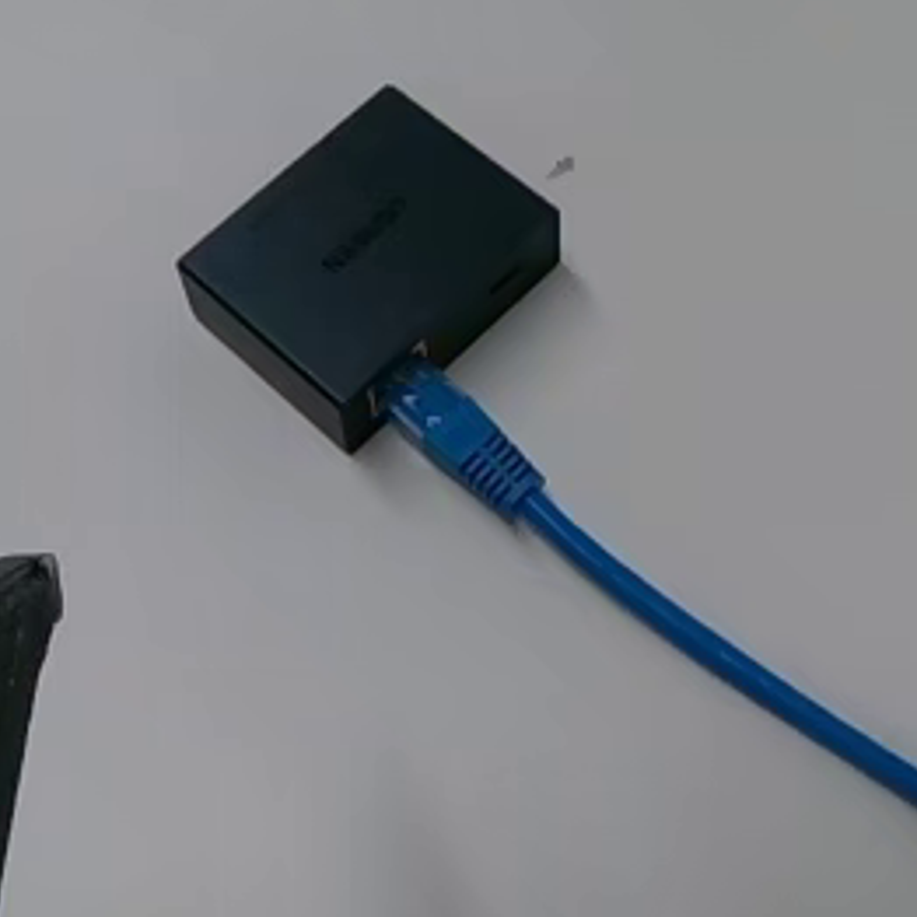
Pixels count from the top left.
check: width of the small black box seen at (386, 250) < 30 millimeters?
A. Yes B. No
B. No
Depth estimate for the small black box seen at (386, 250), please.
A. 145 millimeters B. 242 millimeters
B. 242 millimeters
